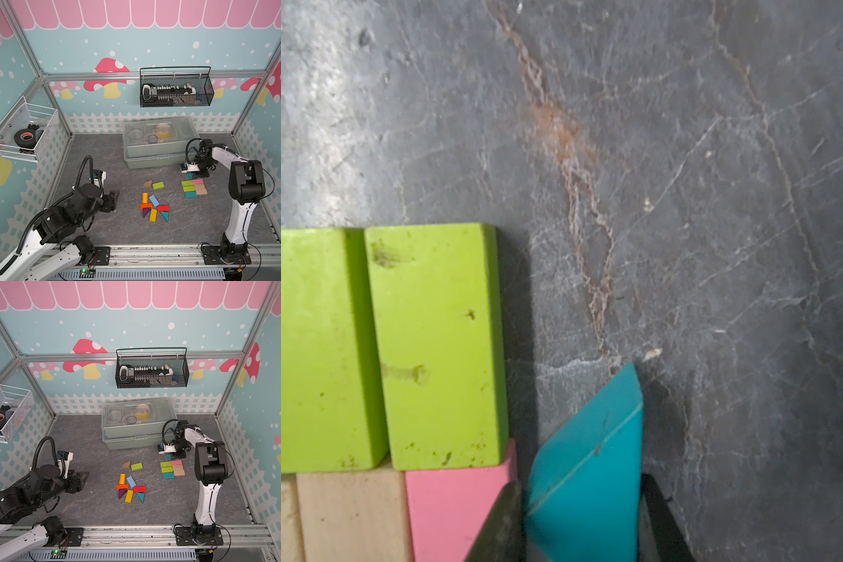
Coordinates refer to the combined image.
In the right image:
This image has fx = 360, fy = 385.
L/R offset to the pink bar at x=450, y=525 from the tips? Left 3.5 cm
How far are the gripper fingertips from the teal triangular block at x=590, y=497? 1.9 cm
